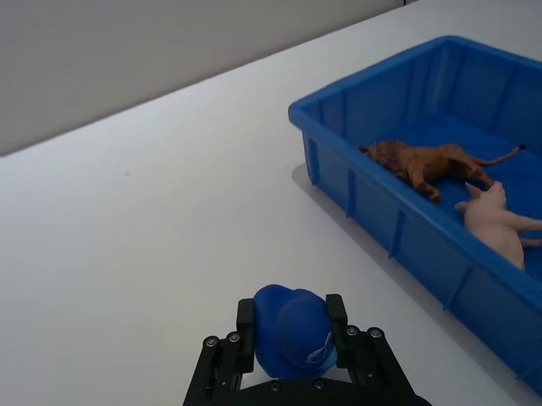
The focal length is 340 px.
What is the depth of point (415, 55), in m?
0.271
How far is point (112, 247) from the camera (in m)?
0.256
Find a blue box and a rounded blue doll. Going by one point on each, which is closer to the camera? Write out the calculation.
Blue box: at (406, 233), depth ≈ 19.4 cm
Rounded blue doll: at (290, 336), depth ≈ 14.5 cm
Comparison: 14.5 < 19.4
Closer to the camera: rounded blue doll
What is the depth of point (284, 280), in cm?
21.8
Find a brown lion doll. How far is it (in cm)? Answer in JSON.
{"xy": [428, 160], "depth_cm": 24.5}
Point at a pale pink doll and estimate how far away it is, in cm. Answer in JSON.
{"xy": [499, 229], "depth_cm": 19.6}
